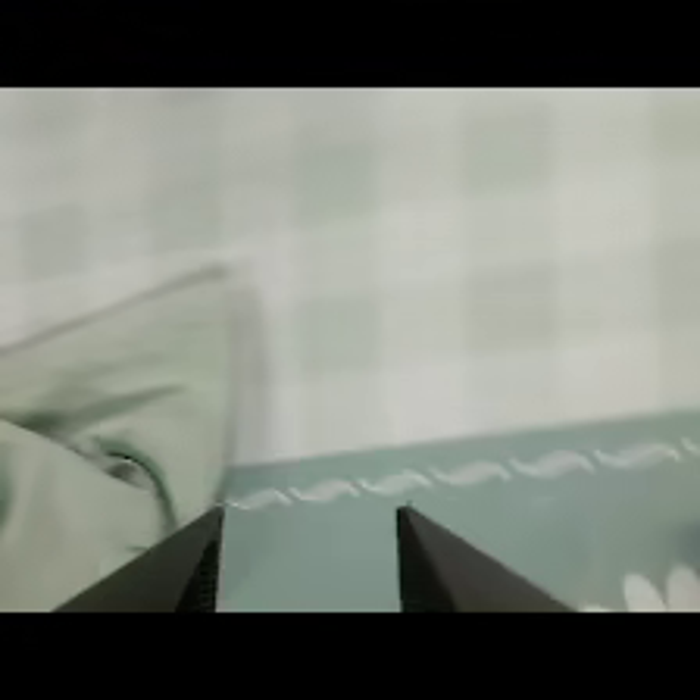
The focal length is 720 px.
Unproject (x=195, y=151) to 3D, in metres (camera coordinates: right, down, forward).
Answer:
(-0.058, -0.128, 0.386)

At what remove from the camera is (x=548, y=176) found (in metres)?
0.334

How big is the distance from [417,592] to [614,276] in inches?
8.39

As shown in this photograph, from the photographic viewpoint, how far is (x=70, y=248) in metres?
0.409

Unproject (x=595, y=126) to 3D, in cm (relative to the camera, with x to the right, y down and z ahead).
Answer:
(13.3, -12.0, 32.8)

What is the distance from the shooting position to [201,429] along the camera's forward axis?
382 mm

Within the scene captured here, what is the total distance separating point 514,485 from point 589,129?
167mm

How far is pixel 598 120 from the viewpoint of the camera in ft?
1.075

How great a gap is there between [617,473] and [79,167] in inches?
12.79

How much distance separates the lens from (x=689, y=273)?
0.315 m

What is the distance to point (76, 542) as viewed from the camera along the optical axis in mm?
399

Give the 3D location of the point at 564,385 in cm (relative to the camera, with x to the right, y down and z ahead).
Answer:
(11.9, -0.1, 32.8)

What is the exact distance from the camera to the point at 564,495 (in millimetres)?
327

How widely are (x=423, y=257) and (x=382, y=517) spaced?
0.423ft

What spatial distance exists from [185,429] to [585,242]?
22.0 cm

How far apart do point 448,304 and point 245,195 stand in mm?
122

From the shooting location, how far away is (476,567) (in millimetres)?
152

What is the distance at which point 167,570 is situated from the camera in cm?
14.9
